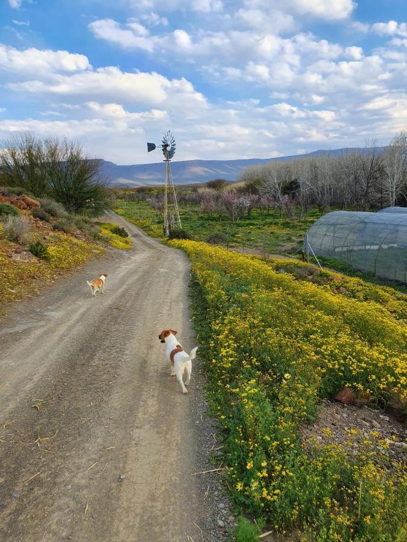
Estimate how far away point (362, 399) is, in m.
5.12
